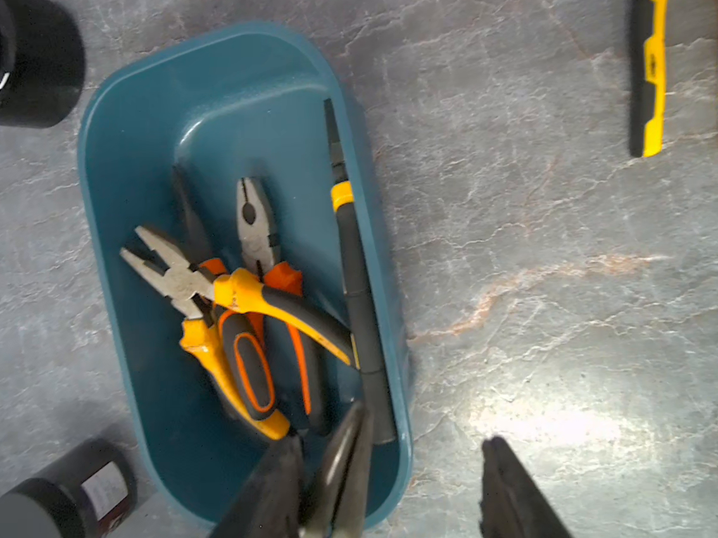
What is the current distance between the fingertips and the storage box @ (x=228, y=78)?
0.226 meters

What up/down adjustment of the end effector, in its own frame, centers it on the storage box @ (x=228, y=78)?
0.047 meters up

